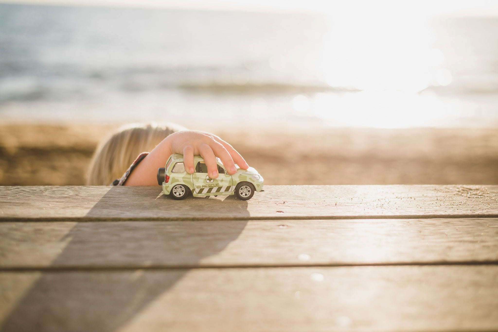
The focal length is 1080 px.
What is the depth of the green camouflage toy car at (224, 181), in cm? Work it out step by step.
Edges: (157, 176), (263, 178)
True size: about 7.1 cm
Size in pixels = sqrt((263 - 157)^2 + (178 - 176)^2) = 106 px
Depth = focal length * true size / size in pixels = 1080 * 7.1 / 106 = 72.3 cm
